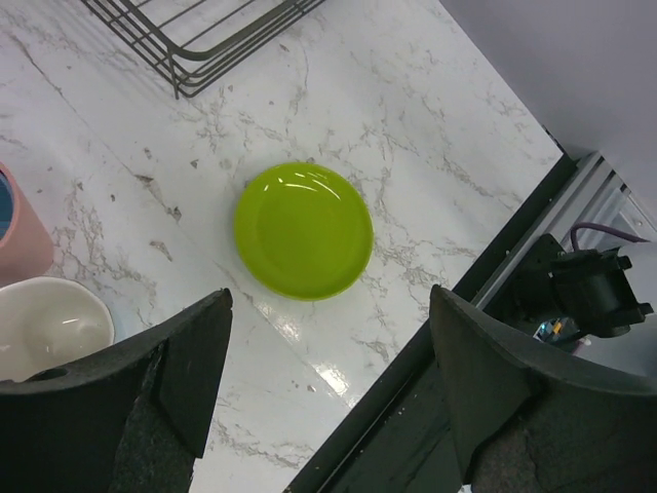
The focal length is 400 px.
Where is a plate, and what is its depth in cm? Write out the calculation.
Position in the image: (304, 233)
Edges: (253, 181), (353, 281)
Span in the image = √((353 − 253)² + (281 − 181)²) = 141 px
True span ≈ 14.9 cm
Depth = focal length × true span / span in the image = 400 × 14.9 / 141 = 42.3 cm
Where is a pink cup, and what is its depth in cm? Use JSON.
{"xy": [26, 243], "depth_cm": 27.1}
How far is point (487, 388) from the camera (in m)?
0.093
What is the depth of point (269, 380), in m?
0.395
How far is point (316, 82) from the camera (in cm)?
49.4
